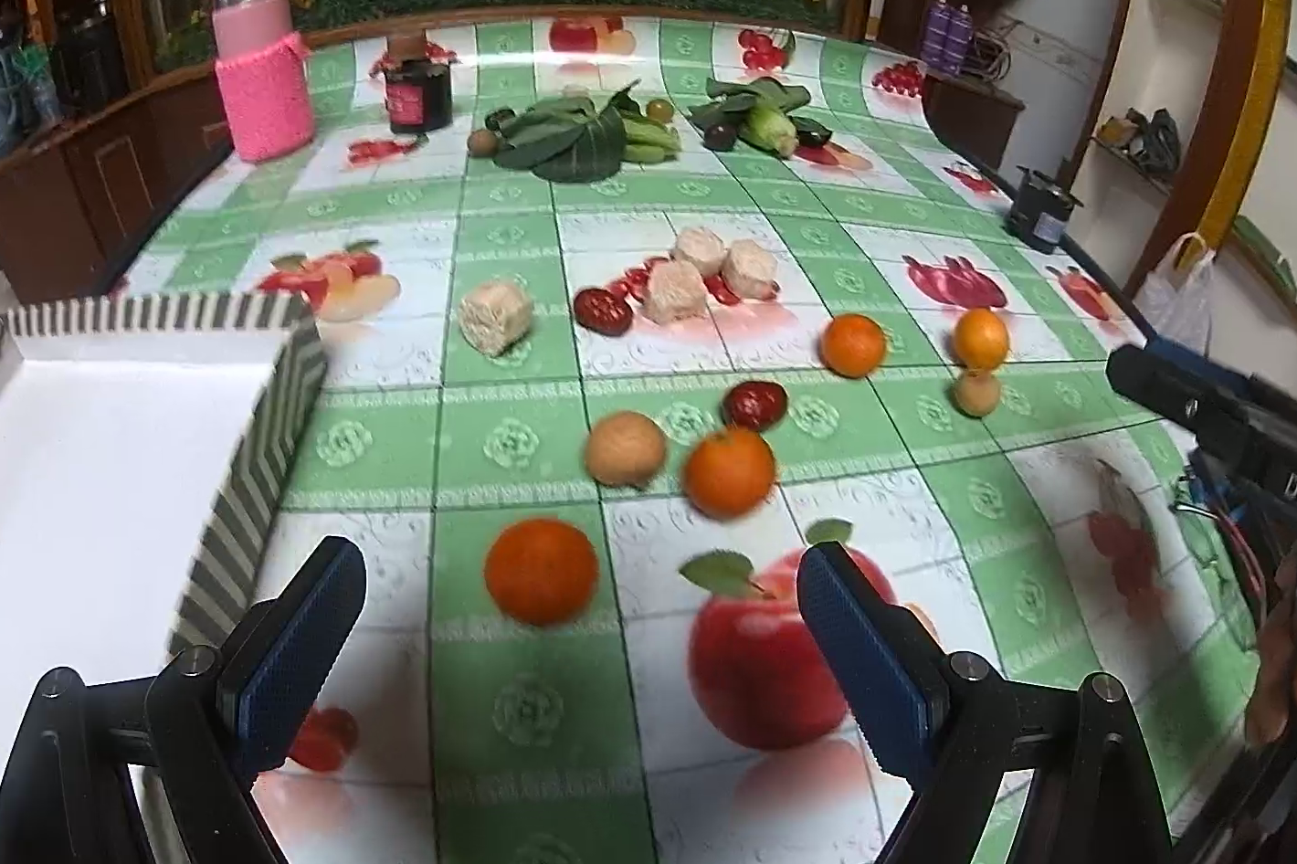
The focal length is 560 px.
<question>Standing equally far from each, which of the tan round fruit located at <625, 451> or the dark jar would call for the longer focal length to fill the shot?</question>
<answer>The tan round fruit.</answer>
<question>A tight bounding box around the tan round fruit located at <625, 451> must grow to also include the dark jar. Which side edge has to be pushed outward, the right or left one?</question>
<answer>Left.</answer>
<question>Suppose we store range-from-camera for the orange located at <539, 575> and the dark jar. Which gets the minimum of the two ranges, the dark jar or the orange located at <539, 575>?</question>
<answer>The orange.</answer>
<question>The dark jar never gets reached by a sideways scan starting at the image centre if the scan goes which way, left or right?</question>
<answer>Right.</answer>
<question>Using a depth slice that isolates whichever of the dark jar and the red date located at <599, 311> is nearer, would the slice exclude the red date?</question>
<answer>No.</answer>
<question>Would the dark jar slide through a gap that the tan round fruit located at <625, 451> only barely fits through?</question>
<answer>No.</answer>
